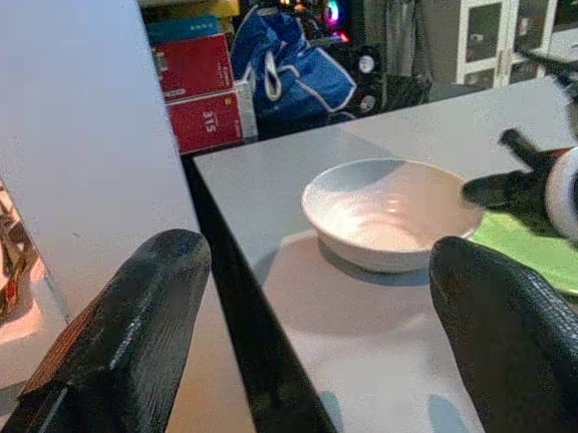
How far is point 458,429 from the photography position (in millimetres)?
239

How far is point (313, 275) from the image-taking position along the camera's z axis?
38.9 centimetres

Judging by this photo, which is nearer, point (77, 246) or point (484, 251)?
point (484, 251)

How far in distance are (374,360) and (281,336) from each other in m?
0.080

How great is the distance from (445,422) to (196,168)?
614 mm

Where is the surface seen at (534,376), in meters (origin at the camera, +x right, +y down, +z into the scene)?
(0.038, 0.025, 0.064)

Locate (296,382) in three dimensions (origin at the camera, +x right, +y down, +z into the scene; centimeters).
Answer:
(0.6, 12.7, 31.0)

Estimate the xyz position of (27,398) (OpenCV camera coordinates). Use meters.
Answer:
(-0.037, 0.026, 0.056)

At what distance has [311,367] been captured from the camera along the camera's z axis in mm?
296

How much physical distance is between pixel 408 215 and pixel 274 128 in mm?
535

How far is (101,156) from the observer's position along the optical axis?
21.1cm

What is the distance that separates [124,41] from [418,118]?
70.3 cm

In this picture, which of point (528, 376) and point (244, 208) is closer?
point (528, 376)

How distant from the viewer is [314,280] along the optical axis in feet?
1.257

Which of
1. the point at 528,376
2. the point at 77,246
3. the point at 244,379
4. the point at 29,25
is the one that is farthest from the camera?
the point at 244,379

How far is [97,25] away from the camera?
0.608ft

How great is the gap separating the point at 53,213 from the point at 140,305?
18.0 centimetres

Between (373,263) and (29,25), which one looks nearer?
(29,25)

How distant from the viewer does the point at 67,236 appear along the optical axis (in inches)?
8.78

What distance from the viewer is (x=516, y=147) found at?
0.965ft

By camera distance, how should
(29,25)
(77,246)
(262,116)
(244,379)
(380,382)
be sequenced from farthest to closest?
(262,116)
(244,379)
(380,382)
(77,246)
(29,25)

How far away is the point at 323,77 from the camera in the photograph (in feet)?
3.032

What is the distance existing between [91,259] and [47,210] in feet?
0.121
